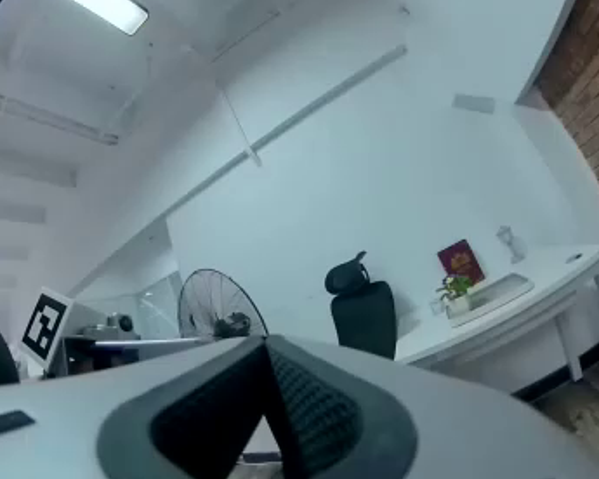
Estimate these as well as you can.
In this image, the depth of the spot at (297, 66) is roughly 1.56 meters.
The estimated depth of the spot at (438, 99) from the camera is 1.29 meters.
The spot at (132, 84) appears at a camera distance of 1.90 meters.
